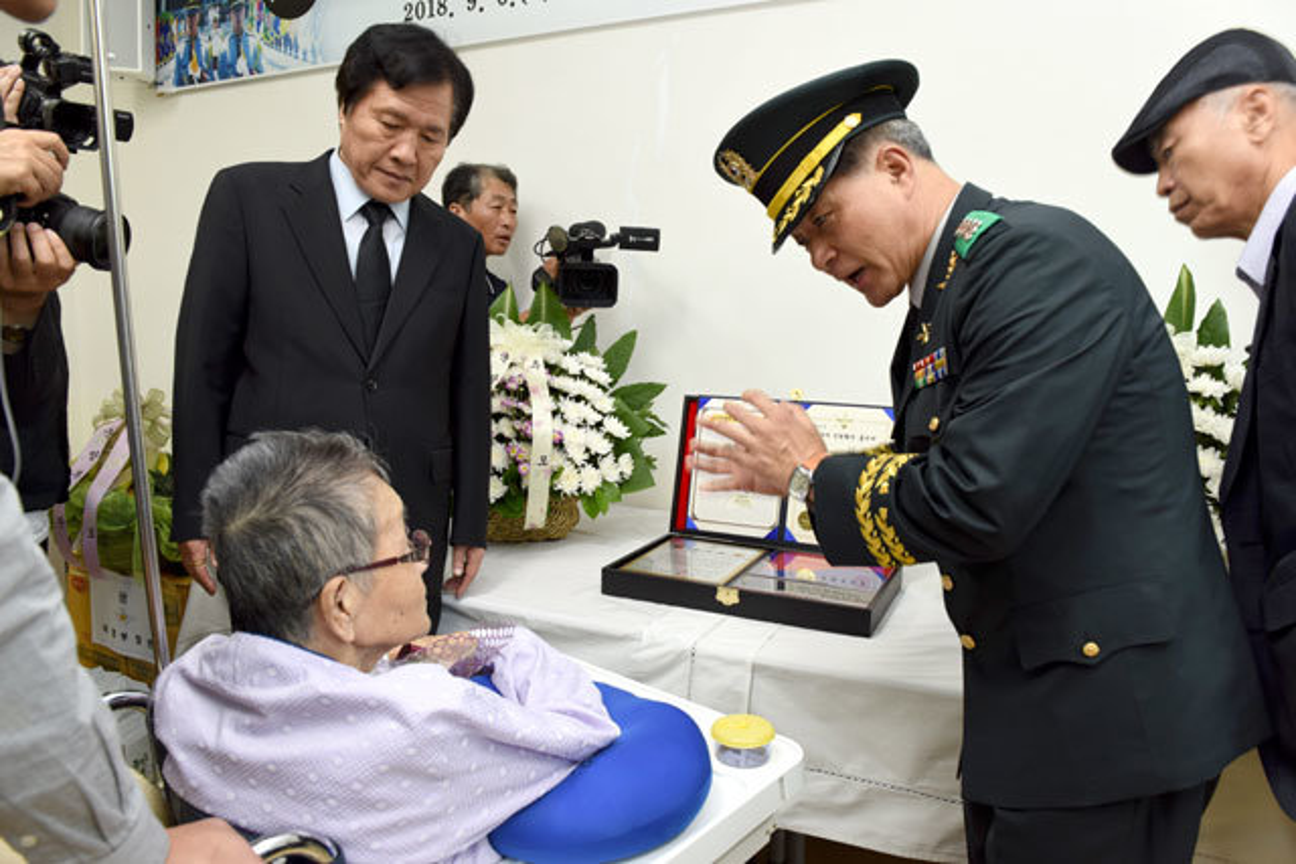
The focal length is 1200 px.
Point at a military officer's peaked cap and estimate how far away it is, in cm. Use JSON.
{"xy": [808, 136], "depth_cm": 157.0}
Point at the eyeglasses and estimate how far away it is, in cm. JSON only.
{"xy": [399, 559], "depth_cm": 150.6}
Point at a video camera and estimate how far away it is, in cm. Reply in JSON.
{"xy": [586, 268], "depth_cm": 270.4}
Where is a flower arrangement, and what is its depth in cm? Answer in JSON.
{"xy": [1207, 381], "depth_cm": 192.7}
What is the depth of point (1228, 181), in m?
1.666
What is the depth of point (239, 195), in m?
1.945
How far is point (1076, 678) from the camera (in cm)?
144.3
